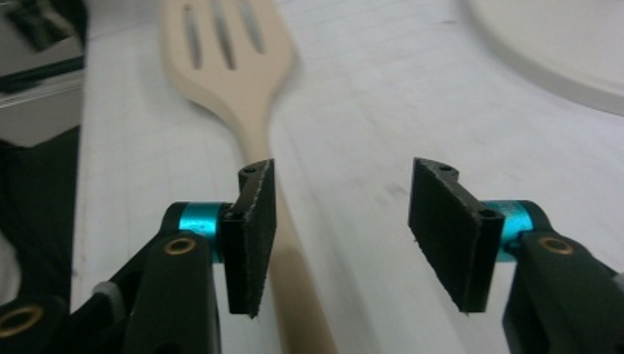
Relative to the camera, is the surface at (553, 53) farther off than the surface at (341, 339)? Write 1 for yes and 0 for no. 1
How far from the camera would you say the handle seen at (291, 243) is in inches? 5.9
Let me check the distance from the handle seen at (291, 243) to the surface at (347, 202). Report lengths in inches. 1.3
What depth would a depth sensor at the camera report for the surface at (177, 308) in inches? 2.0
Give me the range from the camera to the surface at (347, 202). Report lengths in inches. 6.3
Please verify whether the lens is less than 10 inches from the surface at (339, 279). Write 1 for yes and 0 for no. 1
